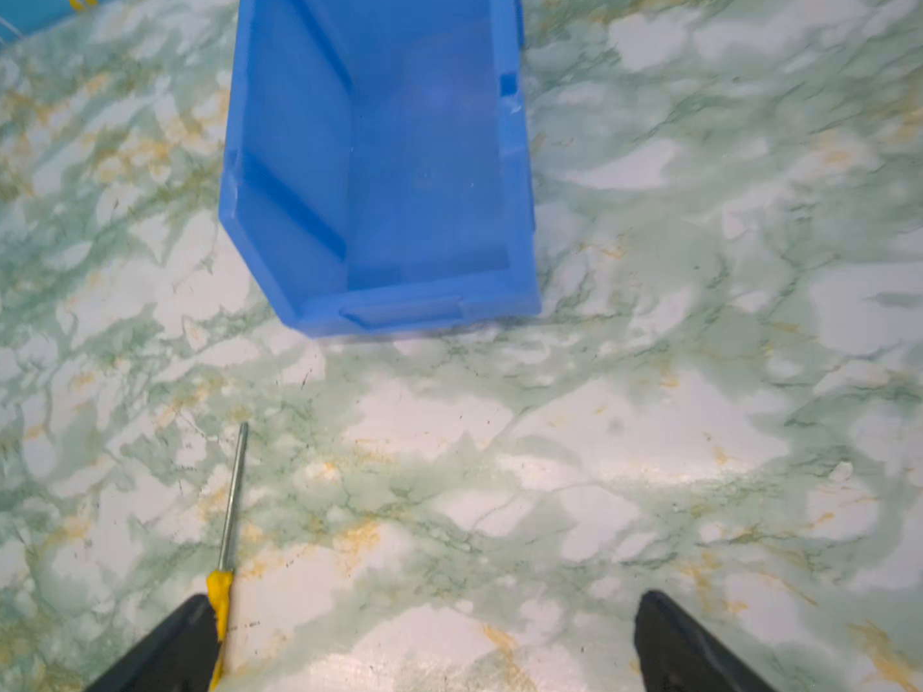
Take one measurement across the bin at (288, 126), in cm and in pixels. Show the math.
True size ≈ 15.7 cm
Edges: (223, 166), (528, 154)
Size in pixels = √((528 − 223)² + (166 − 154)²) = 305 px
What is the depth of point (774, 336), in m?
0.225
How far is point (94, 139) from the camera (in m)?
0.450
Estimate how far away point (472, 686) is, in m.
0.237
